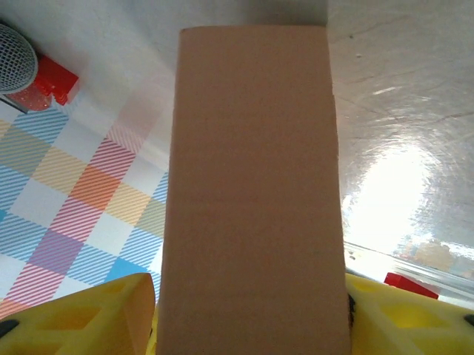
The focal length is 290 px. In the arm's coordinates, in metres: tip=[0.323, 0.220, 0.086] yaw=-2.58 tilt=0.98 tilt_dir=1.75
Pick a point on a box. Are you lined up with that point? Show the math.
Box: pixel (252, 276)
Where the gripper would land if it went straight down: (336, 96)
Offset right in the picture ≈ 0.000 m
Offset up in the picture ≈ 0.028 m (measured in the arm's xy plane; from this camera angle, the point appears below the landing spot)
Picture right, in the arm's axes = (cos(yaw), sin(yaw)) = (cos(-2.58), sin(-2.58)) = (-0.846, -0.533)
Picture up, in the arm's axes = (-sin(yaw), cos(yaw)) = (0.533, -0.846)
Move = offset right * picture right + offset up * picture up = 0.000 * (-0.846, -0.533) + 0.028 * (0.533, -0.846) = (0.015, -0.024) m
Goal = tip + move = (0.323, 0.220) + (0.015, -0.024) = (0.338, 0.196) m
Length of the move = sqrt(0.015^2 + (-0.024)^2) = 0.028 m
Lined up (within 0.02 m)? 0.028 >= 0.02, so no
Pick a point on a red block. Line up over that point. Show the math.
Red block: pixel (395, 280)
Where the gripper would land if it went straight down: (336, 96)
Offset right in the picture ≈ 0.223 m
Offset up in the picture ≈ -0.357 m
Picture right, in the arm's axes = (cos(yaw), sin(yaw)) = (cos(-2.58), sin(-2.58)) = (-0.846, -0.533)
Picture up, in the arm's axes = (-sin(yaw), cos(yaw)) = (0.533, -0.846)
Move = offset right * picture right + offset up * picture up = 0.223 * (-0.846, -0.533) + (-0.357) * (0.533, -0.846) = (-0.379, 0.183) m
Goal = tip + move = (0.323, 0.220) + (-0.379, 0.183) = (-0.056, 0.403) m
Length of the move = sqrt((-0.379)^2 + 0.183^2) = 0.421 m
Lined up before the move (within 0.02 m)? 0.421 >= 0.02, so no
